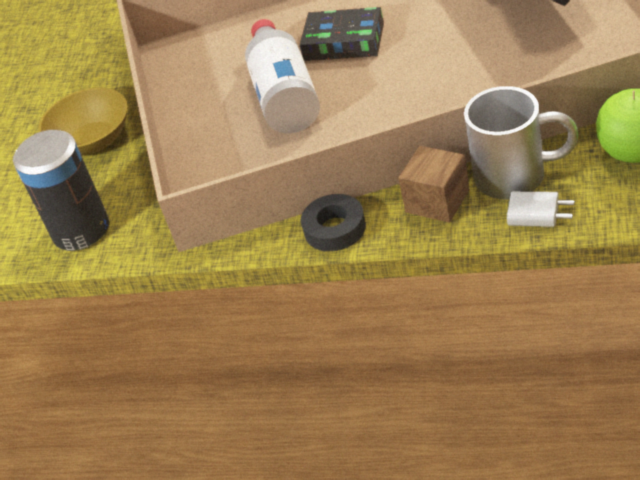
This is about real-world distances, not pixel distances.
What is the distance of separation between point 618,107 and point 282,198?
35.1cm

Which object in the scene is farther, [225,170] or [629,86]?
[225,170]

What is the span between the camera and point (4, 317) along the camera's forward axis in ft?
7.993

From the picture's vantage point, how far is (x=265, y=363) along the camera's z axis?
7.272 ft

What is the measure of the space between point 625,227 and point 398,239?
0.223 metres

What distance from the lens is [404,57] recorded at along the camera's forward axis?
4.694ft

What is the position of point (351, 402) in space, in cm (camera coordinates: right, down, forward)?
(5.5, 28.3, 211.6)

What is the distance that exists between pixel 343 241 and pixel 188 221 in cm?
16.3

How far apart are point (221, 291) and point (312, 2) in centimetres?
93.0

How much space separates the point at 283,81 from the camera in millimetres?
1338

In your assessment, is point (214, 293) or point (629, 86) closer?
point (629, 86)

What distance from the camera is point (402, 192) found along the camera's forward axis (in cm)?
123.0

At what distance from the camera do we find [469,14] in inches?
57.67

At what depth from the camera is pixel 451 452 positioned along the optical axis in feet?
6.571

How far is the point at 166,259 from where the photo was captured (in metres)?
1.273

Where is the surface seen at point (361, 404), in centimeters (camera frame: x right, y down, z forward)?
(7.2, 28.6, 210.8)

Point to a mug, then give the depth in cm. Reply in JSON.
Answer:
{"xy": [514, 149], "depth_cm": 118.9}

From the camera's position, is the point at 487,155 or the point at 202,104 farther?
the point at 202,104

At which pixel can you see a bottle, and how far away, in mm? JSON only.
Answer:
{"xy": [281, 79], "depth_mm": 1342}
